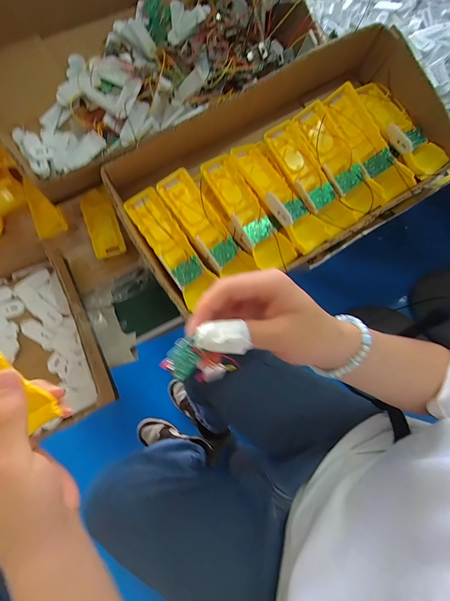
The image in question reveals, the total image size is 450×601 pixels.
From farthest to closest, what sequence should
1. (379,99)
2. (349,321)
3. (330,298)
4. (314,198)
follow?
(330,298)
(379,99)
(314,198)
(349,321)

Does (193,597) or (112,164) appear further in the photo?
(193,597)

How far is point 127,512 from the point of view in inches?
19.52

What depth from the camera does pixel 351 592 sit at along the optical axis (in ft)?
0.893

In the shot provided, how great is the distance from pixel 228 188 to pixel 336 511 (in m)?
0.410

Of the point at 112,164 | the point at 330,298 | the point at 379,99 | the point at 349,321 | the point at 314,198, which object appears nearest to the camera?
the point at 349,321

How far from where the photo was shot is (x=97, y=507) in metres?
0.497

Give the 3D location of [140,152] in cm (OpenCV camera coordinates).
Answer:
(-9.9, -17.3, 35.5)

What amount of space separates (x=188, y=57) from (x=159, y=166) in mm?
144

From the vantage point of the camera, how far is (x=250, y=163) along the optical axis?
1.303 ft

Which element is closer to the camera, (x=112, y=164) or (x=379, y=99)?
(x=112, y=164)

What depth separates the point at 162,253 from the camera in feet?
1.232

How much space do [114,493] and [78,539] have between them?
328 millimetres

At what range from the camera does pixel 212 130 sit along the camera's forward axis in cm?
42.1

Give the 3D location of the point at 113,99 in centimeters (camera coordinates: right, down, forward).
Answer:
(-14.6, -26.3, 39.8)

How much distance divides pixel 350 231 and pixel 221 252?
15.8cm

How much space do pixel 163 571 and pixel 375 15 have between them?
1044 millimetres

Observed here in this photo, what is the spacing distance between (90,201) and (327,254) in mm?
331

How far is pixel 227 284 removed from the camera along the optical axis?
0.224 metres

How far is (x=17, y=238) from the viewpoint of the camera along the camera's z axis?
1.496 ft

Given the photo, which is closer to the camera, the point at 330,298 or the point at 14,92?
the point at 14,92

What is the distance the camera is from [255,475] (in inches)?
20.16

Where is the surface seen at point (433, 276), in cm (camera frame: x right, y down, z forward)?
(87.6, -10.0, 127.6)
